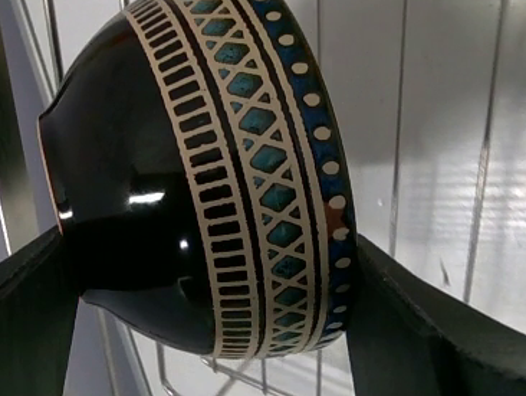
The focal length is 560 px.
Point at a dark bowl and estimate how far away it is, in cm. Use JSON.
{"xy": [213, 186], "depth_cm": 11.5}
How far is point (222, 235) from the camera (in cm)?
11.5
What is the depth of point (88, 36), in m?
0.319
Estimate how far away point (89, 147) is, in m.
0.126
